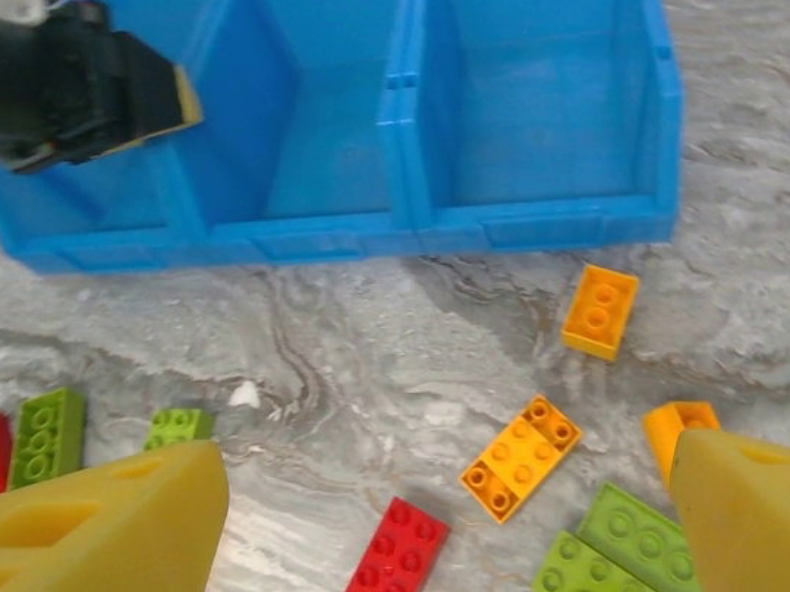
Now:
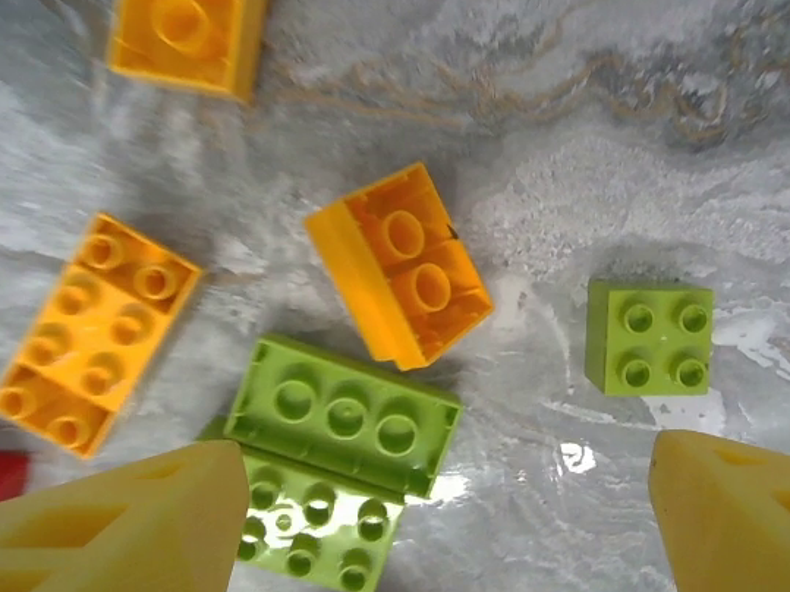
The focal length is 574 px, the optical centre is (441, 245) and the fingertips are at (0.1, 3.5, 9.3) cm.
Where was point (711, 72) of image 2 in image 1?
out of view
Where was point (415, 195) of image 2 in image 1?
[703, 420]
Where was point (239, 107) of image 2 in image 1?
[606, 364]
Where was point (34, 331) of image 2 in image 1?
[493, 443]
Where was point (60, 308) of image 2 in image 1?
[509, 434]
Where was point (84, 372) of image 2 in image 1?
[515, 470]
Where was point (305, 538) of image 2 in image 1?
out of view
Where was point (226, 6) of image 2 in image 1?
[616, 315]
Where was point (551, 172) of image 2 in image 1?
[786, 430]
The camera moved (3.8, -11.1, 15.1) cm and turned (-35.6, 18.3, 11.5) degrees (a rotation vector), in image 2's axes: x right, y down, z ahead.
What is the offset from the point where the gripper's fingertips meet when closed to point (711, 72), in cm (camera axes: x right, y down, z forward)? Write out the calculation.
Match in image 1: out of view, so can't triangulate
Estimated depth ≈ 17.9 cm
Right of the camera = (x − centre x) × depth ÷ focal length = (711 − 441) × 17.9 ÷ 574 = 8.4 cm
Down from the camera = (y − centre y) × depth ÷ focal length = (72 − 245) × 17.9 ÷ 574 = -5.4 cm
From the fingertips = (right, down, depth) − fingertips = (8.4, -5.4, 17.9) − (0.1, 3.5, 9.3) = (8.3, -8.9, 8.6) cm
Between the fingers? no
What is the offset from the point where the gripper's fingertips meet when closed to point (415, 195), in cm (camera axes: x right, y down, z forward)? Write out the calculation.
Match in image 1: (703, 420)
Lens distortion: small
With the camera's turn undone = (703, 420) rotated by (35.6, -18.3, -11.5) degrees = (496, 16)
Parallax in y = 16 − 195 = -179 px
Pixels from centre = 16 − 245 = -229 px
Depth = (focal length × move down − pixels from centre × move ahead) ÷ parallax = (574 × (-11.1) − (-229) × 15.1) ÷ (-179) = (-6371.4 − (-3457.9)) ÷ (-179) = -2913.5 ÷ (-179) = 16.3 cm
Right of the camera = (x − centre x) × depth ÷ focal length = (415 − 441) × 16.3 ÷ 574 = -0.7 cm
Down from the camera = (y − centre y) × depth ÷ focal length = (195 − 245) × 16.3 ÷ 574 = -1.4 cm
From the fingertips = (right, down, depth) − fingertips = (-0.7, -1.4, 16.3) − (0.1, 3.5, 9.3) = (-0.8, -4.9, 7.0) cm
Between the fingers? no
